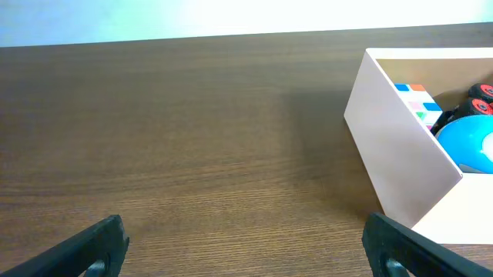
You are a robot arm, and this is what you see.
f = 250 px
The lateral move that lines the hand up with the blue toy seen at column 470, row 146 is 159 millimeters right.
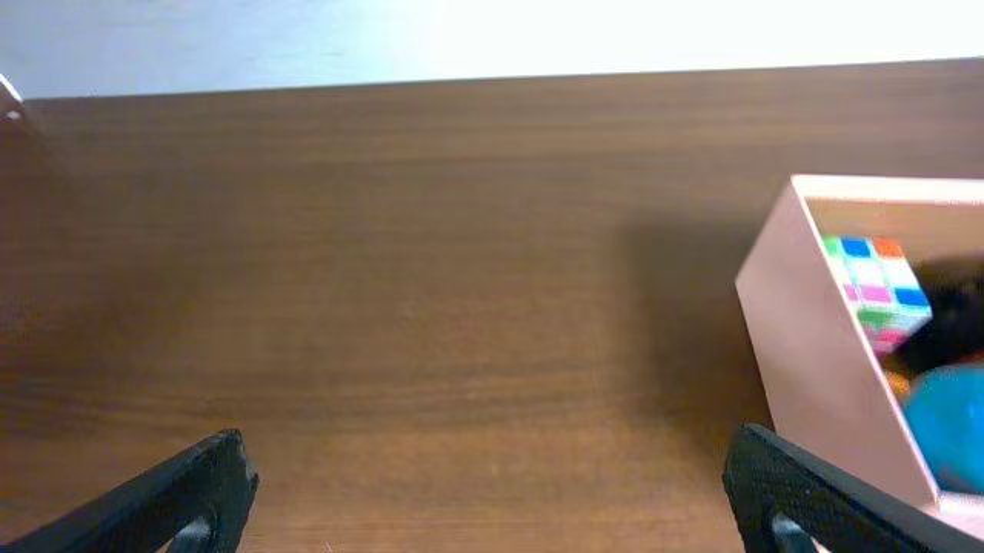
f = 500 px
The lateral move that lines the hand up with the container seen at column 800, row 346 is 175 millimeters right.
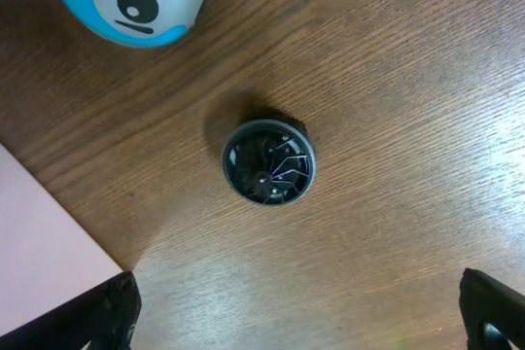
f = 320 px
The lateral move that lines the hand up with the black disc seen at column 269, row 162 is 12 millimeters left.
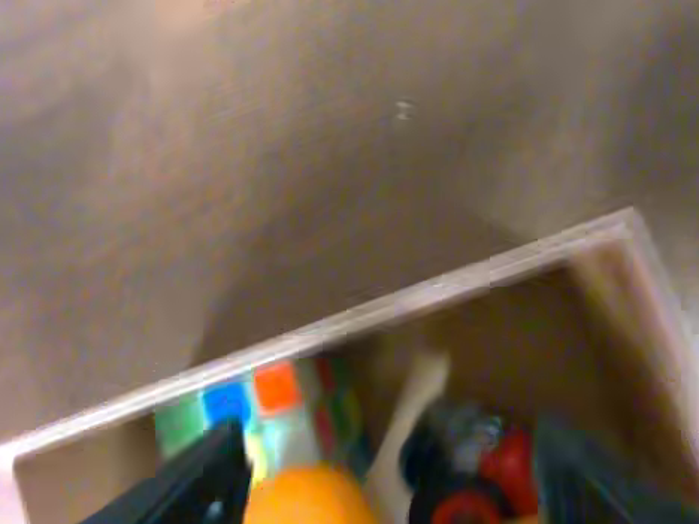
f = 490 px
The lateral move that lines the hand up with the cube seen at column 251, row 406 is 50 millimeters left.
